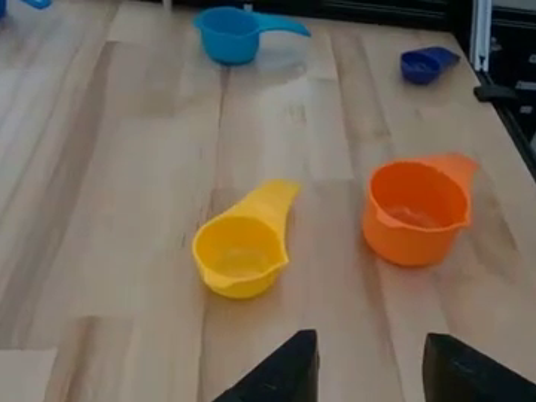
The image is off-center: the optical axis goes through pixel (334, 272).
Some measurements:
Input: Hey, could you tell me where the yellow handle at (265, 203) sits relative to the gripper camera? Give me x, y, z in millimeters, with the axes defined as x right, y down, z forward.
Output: (-55, -55, 388)
